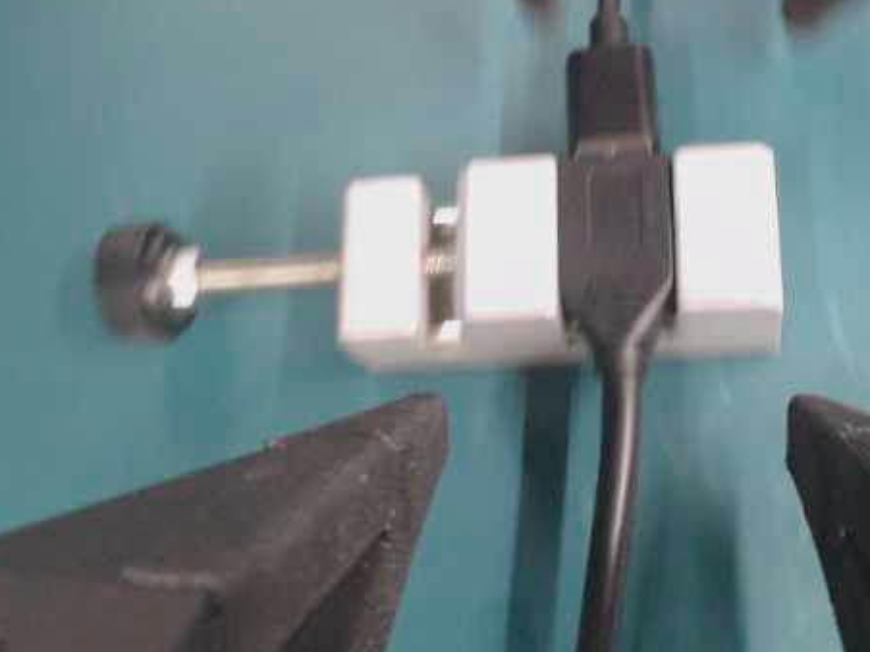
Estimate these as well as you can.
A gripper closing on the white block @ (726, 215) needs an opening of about 0.5 inches.
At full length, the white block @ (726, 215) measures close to 1.1 inches.
